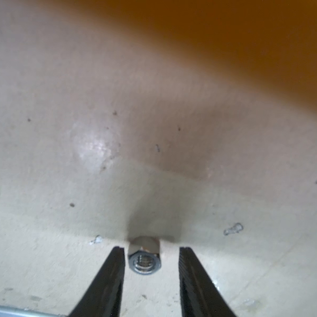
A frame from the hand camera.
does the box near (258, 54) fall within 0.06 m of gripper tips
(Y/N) N
